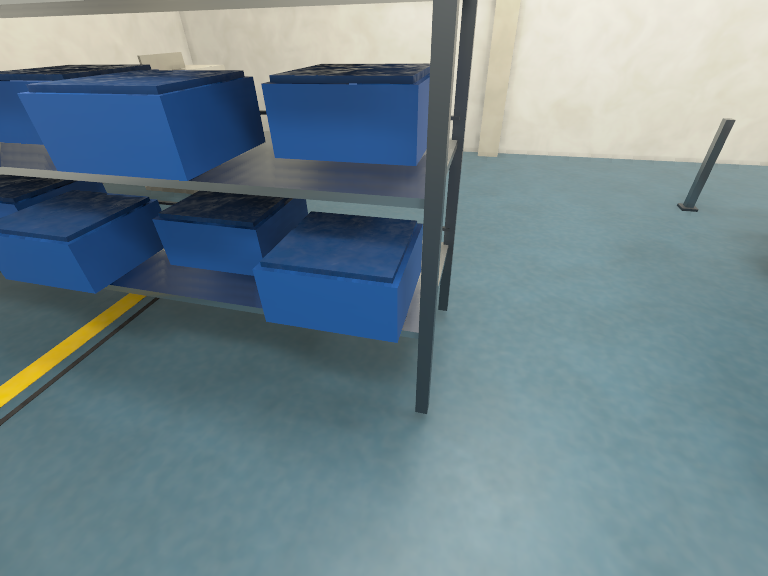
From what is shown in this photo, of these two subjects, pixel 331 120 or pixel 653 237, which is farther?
pixel 653 237

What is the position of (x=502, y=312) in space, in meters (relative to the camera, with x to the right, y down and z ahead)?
(0.683, 0.141, 2.150)

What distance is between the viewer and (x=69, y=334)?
2.070 m

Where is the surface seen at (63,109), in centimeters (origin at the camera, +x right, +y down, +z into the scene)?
(-89.6, -49.9, 104.3)

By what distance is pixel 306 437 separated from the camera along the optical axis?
59.75 inches

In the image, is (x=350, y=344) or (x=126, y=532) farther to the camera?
(x=350, y=344)

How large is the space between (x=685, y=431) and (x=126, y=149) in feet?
7.301

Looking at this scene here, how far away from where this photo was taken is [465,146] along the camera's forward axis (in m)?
4.866

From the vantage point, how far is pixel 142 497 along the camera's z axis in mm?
1335

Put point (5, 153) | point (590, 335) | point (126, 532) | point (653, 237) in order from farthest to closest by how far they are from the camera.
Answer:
point (653, 237) → point (590, 335) → point (5, 153) → point (126, 532)

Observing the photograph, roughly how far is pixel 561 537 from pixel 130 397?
1.827m

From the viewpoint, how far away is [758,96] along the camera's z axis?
3.870 m

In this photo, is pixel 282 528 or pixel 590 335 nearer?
pixel 282 528

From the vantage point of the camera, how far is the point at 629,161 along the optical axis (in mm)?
4411

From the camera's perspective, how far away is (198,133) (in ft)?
3.582

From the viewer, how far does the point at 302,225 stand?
141.8 centimetres

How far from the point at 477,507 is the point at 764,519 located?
3.082 feet

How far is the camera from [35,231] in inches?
56.05

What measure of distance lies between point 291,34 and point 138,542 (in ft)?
17.279

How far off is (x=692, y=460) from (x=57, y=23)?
5.698 metres

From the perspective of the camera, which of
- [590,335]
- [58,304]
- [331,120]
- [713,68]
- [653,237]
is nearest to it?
[331,120]

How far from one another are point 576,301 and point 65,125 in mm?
2422

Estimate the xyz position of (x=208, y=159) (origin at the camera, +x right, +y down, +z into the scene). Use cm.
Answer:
(-53.9, -39.4, 114.5)
